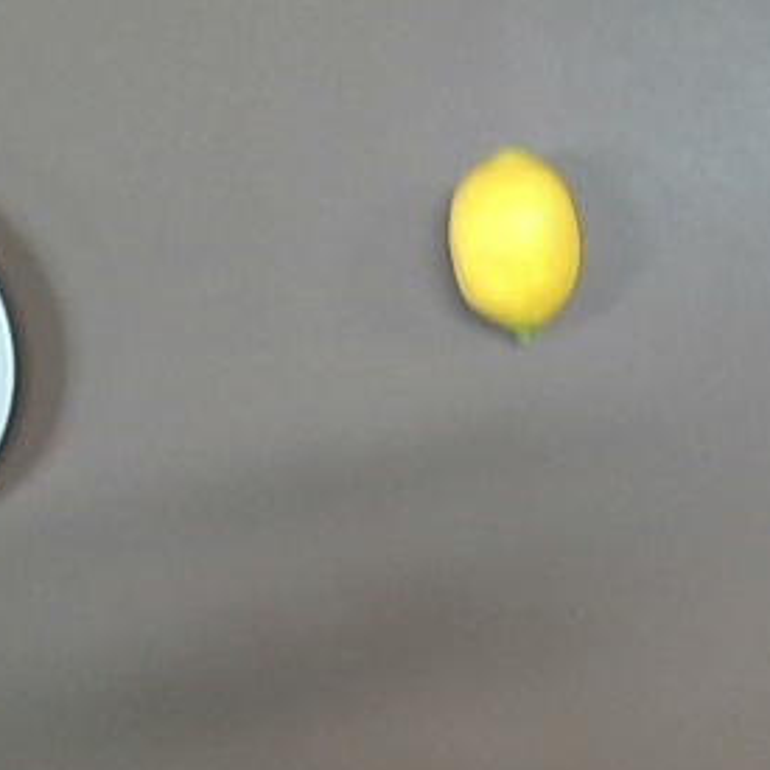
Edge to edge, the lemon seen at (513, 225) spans 2.5 inches.
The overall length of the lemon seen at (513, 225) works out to 3.5 inches.
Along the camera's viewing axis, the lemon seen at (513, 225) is 20.0 inches out.
